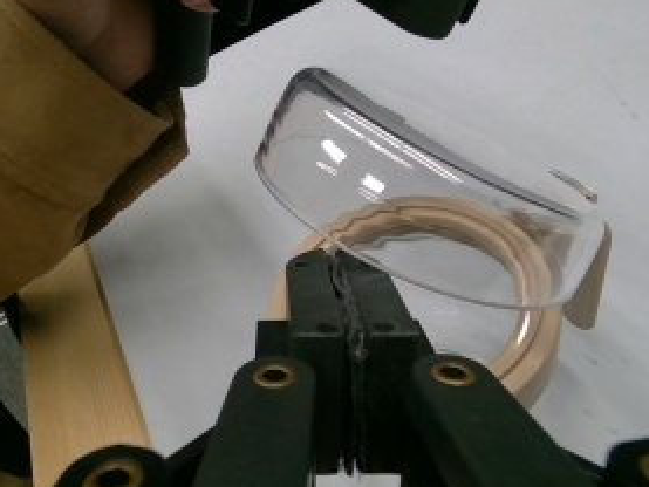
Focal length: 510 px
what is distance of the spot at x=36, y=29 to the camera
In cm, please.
About 17.9 centimeters.
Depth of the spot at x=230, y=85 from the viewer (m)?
About 0.440 meters.
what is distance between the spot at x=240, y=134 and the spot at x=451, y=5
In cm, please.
About 25.8 centimeters.
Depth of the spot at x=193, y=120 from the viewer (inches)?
About 16.3 inches.
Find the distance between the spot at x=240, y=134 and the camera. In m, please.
About 0.385 meters.
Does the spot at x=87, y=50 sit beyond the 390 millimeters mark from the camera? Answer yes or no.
No.
